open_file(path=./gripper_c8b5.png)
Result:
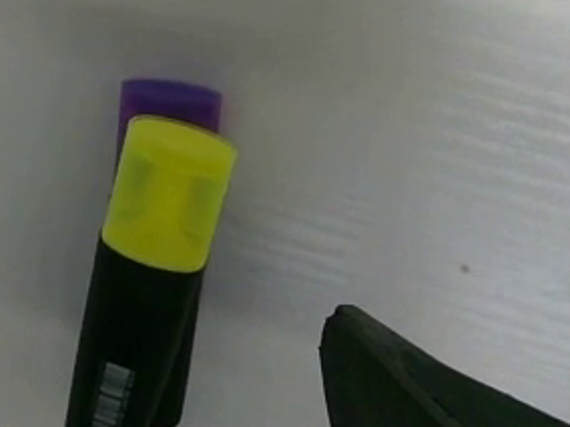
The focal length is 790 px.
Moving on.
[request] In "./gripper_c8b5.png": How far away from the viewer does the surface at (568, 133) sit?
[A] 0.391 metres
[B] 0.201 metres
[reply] B
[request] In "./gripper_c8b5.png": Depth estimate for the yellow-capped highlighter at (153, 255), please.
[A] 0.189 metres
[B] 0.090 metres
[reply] A
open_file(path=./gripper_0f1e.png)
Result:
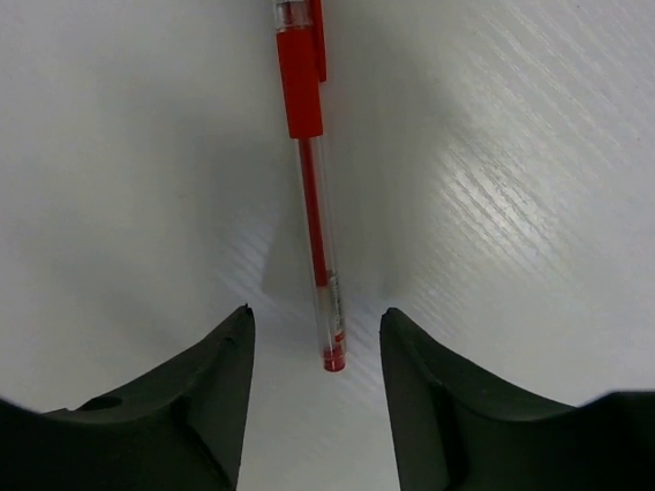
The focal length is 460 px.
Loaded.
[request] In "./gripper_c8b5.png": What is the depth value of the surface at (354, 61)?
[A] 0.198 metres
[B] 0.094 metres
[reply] A
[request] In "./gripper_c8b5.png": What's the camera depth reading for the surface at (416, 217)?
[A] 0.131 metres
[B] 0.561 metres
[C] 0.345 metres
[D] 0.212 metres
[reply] D
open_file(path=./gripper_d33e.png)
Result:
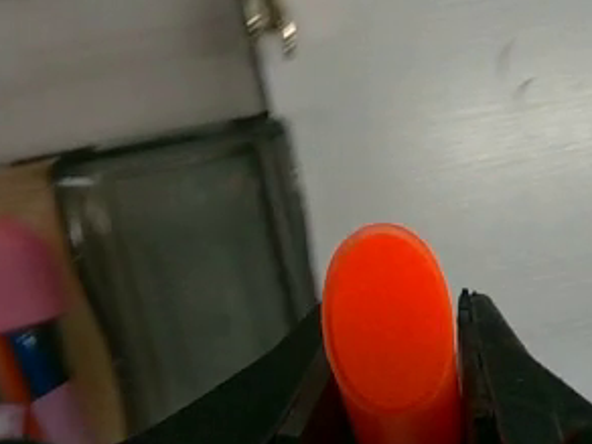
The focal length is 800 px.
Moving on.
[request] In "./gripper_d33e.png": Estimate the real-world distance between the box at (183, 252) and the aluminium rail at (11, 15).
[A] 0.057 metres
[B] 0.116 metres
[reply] B
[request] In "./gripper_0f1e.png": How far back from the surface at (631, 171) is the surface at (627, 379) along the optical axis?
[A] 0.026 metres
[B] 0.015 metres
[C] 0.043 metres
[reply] A
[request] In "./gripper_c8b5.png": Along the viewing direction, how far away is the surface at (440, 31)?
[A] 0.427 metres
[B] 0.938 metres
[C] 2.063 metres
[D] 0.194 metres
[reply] D
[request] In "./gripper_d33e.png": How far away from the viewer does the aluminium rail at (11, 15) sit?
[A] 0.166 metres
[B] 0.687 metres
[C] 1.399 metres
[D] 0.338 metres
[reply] D
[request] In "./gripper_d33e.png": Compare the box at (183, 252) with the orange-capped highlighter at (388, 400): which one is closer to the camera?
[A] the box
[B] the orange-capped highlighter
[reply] B
